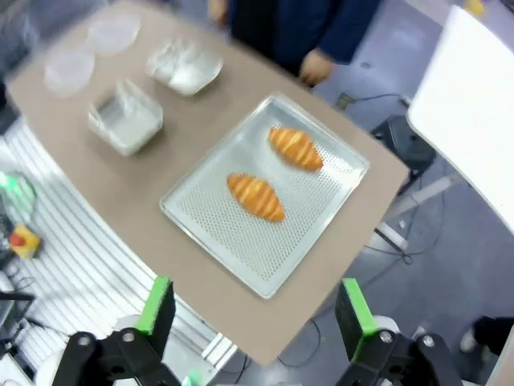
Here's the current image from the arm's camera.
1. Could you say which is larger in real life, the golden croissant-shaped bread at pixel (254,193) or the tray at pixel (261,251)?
the tray
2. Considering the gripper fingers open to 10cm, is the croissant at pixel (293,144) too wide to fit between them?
no
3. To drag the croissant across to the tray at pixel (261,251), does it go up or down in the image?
down
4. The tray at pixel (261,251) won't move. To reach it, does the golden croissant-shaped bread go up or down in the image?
down
